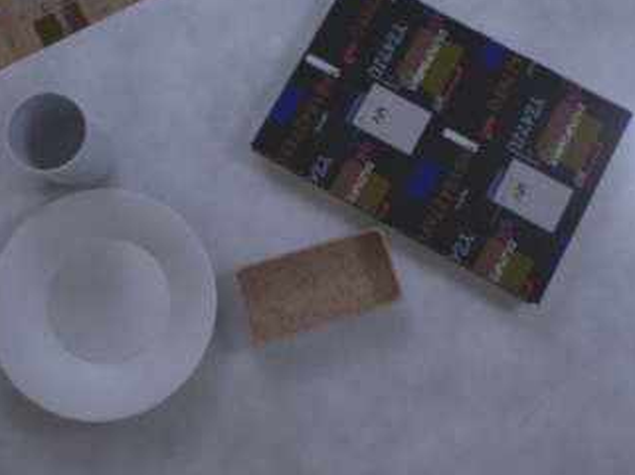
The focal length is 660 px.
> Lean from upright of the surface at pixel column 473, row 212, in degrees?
90
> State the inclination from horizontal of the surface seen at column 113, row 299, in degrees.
0
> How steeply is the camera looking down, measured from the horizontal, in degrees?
85
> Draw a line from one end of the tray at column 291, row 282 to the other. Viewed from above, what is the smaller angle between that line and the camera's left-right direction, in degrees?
17
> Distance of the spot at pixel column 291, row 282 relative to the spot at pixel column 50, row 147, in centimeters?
18.4
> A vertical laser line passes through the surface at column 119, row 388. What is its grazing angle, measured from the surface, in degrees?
64
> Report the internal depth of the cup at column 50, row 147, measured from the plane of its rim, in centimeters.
5.5
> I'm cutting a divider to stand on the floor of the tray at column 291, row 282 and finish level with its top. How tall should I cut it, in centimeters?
1.3
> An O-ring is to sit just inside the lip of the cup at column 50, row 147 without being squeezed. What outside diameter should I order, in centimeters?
4.6
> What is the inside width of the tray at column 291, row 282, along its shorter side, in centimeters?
4.6
